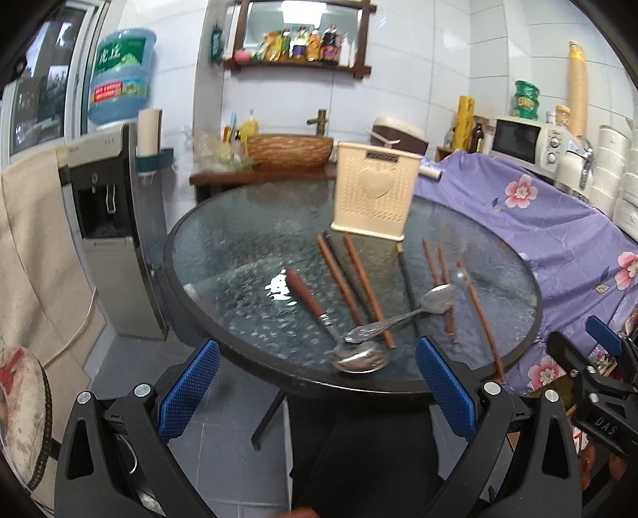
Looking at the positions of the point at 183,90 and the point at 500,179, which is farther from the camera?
the point at 500,179

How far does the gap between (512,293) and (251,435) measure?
84.5cm

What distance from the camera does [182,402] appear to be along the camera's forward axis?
6.7 cm

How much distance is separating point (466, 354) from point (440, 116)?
153.5 cm

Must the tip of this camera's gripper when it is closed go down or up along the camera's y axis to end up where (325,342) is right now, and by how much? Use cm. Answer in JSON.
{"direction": "down", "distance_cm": 3.4}

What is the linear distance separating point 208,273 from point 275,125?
1163 mm

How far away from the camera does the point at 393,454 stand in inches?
7.80

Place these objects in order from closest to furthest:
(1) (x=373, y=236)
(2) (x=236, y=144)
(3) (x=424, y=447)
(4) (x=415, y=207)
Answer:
(3) (x=424, y=447), (1) (x=373, y=236), (4) (x=415, y=207), (2) (x=236, y=144)

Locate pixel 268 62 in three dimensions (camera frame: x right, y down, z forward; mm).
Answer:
(-253, -1031, 881)

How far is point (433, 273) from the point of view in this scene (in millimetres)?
335

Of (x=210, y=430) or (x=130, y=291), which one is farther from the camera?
(x=130, y=291)

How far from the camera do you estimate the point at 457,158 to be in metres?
1.060

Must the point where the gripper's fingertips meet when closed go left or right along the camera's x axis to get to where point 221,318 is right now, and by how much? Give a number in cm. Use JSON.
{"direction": "left", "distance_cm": 10.0}

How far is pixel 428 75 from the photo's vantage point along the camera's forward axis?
101.7cm

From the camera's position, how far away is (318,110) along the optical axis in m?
1.064

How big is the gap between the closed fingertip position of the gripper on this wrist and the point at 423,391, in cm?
11.8

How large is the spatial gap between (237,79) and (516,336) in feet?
4.943

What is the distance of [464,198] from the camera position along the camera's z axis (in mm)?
821

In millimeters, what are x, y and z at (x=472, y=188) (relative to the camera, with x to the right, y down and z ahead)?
(675, -350, 881)

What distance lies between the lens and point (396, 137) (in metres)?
1.022

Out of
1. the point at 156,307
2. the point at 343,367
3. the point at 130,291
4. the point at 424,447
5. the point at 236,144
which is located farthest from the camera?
the point at 236,144

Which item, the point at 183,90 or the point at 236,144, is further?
the point at 236,144

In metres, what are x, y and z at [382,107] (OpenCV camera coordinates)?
(0.366, -0.914, 1.142)

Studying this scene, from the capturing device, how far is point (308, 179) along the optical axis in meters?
0.813

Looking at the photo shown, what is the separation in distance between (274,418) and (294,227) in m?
0.682

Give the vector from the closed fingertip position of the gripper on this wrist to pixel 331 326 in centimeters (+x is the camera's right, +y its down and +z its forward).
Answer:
(1.2, 2.1, 10.0)

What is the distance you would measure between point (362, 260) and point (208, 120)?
106.6 centimetres
